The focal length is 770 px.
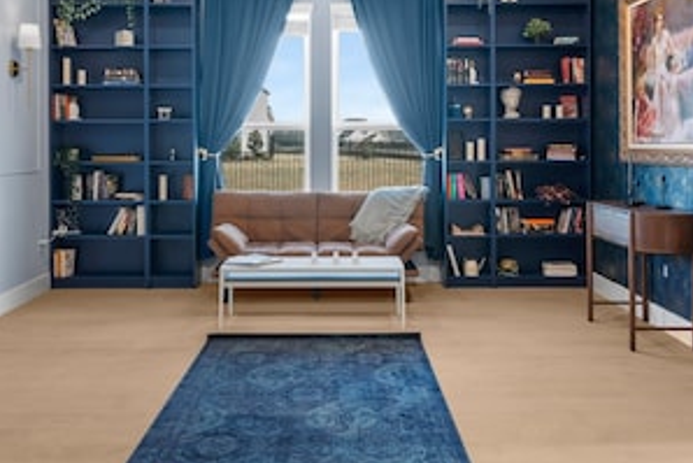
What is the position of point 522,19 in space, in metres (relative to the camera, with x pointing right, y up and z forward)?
(1.50, 1.82, 6.50)

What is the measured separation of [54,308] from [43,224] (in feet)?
2.79

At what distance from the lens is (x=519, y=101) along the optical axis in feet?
21.4

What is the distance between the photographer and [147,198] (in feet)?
20.7

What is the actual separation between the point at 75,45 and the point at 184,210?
64.7 inches

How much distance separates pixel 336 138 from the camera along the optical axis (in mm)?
6780

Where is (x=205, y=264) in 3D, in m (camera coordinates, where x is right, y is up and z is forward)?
(-1.21, -0.26, 6.69)

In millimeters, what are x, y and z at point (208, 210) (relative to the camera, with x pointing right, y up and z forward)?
(-1185, 194, 6596)

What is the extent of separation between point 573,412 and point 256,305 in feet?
9.15

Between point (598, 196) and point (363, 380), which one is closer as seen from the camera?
point (363, 380)

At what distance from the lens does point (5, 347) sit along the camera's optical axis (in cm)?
463

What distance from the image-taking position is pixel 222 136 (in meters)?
6.54

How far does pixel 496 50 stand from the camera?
6421 mm

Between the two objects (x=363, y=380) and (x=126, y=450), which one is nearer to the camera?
(x=126, y=450)

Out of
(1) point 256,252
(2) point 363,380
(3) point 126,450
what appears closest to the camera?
(3) point 126,450

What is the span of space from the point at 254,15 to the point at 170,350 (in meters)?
3.10

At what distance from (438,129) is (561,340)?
2.34 meters

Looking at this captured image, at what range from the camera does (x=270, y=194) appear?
6497mm

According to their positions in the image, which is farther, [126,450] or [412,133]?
[412,133]

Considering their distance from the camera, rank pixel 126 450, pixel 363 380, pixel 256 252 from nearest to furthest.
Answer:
pixel 126 450
pixel 363 380
pixel 256 252

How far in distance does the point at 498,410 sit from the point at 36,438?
1992 millimetres

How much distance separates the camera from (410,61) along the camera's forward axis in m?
6.47

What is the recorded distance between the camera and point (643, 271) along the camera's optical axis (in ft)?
17.6
